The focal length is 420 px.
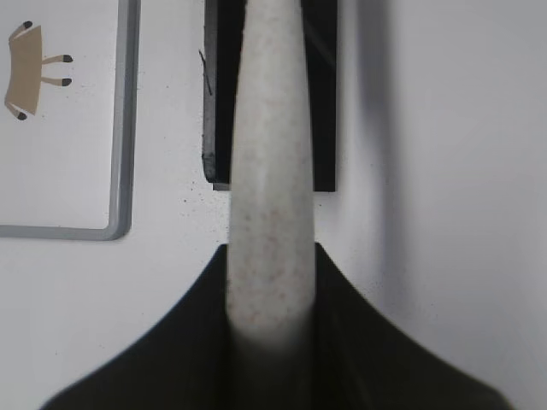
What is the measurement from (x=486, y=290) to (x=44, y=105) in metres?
0.304

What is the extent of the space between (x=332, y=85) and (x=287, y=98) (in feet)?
0.571

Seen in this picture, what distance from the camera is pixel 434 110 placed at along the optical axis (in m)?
0.256

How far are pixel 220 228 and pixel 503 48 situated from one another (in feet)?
0.670

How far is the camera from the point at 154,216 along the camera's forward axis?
277 millimetres

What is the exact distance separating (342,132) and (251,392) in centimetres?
19.7

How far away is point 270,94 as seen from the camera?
0.096 meters

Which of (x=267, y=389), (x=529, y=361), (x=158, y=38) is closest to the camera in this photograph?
(x=267, y=389)

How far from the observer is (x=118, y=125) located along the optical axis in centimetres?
27.5

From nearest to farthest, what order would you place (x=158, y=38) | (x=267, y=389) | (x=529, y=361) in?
(x=267, y=389) < (x=529, y=361) < (x=158, y=38)

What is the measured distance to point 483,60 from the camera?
25.3 centimetres

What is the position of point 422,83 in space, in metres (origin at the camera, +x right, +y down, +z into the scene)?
(0.090, -0.065, 0.257)

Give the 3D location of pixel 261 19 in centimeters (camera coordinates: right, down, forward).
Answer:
(-0.3, -4.1, 10.2)

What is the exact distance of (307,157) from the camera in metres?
0.098

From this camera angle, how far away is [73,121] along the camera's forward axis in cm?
27.9

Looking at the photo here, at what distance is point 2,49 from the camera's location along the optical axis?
286mm

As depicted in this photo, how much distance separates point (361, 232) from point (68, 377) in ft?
0.709

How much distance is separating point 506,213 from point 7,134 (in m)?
0.323

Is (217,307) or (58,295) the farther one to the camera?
(58,295)

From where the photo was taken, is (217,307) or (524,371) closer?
(217,307)

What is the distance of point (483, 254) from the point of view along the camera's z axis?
0.251 metres

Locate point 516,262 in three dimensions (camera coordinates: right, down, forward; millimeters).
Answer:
(142, 43, 249)

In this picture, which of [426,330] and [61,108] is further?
[61,108]
